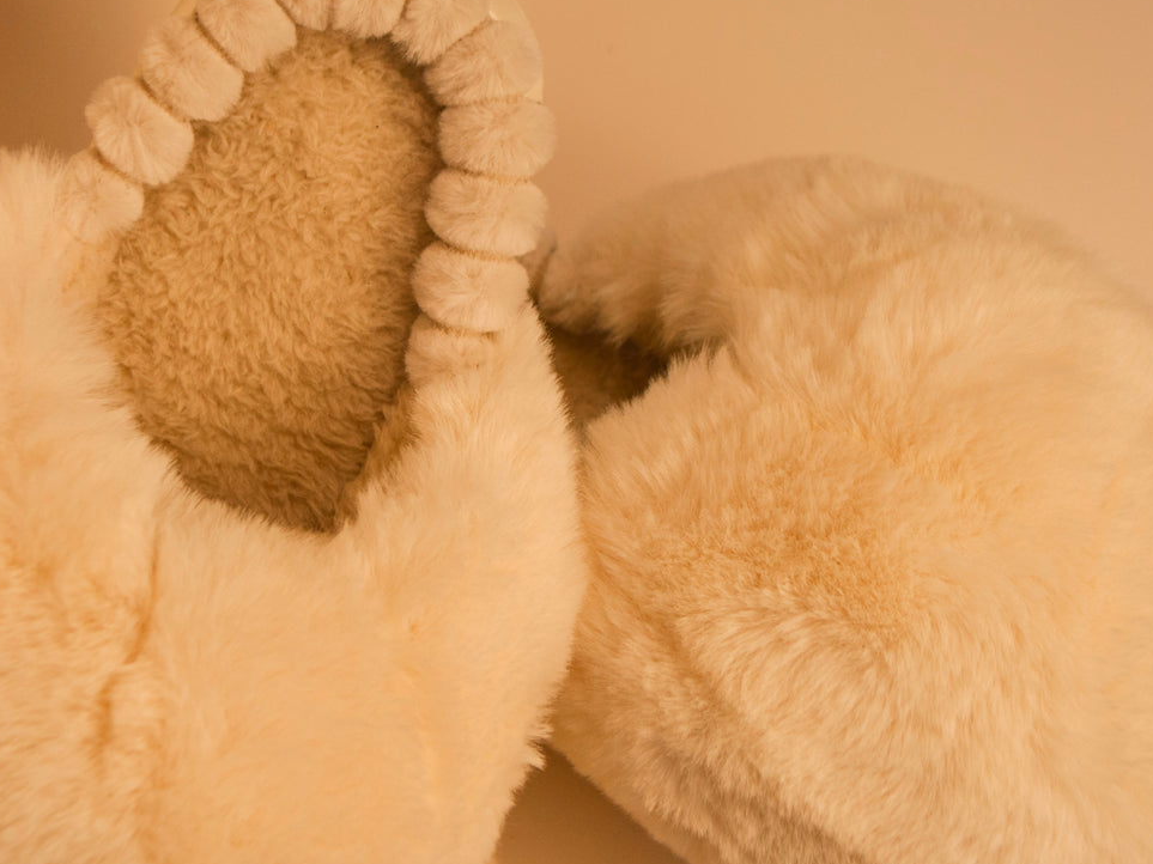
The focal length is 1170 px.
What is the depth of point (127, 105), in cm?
26.2
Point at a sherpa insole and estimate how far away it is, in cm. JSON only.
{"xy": [281, 279], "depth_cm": 29.3}
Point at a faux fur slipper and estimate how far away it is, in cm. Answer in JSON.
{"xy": [169, 524], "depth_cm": 23.5}
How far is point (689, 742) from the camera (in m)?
0.257
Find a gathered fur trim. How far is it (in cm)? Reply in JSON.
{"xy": [425, 35], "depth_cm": 27.0}
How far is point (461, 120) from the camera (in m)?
0.276
